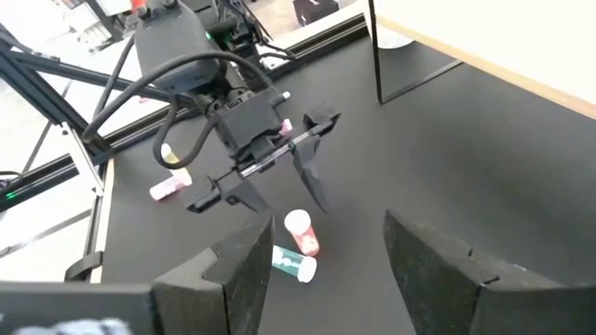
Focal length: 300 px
Question: For a 2 inches opening, is the white round cap @ (296, 222) narrow enough?
Answer: Yes

